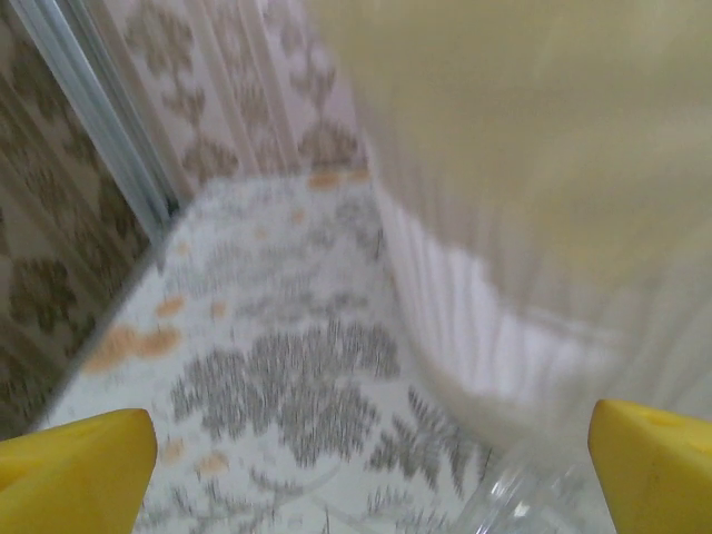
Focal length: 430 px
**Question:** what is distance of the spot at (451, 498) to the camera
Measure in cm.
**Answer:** 21.5 centimeters

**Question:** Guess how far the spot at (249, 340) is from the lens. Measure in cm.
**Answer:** 31.8 centimeters

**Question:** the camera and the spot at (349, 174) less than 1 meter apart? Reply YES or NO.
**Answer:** YES

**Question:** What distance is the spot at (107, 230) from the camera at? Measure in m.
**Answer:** 0.457 meters

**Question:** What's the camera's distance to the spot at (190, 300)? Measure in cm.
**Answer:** 36.3 centimeters

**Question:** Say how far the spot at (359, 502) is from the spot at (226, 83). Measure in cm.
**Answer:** 40.9 centimeters

